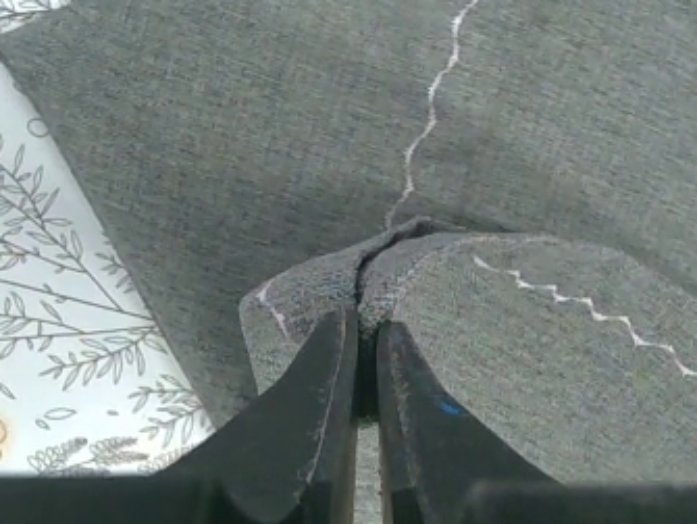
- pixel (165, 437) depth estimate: 274 mm
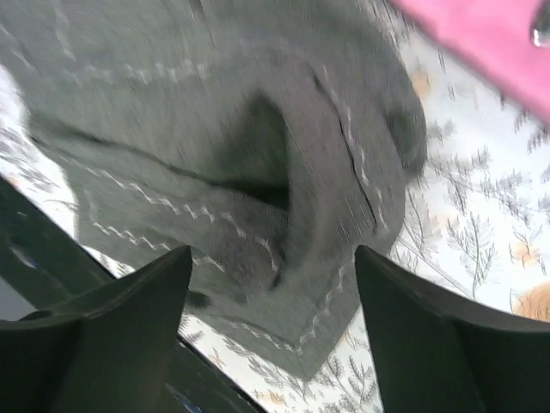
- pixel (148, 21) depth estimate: 200 mm
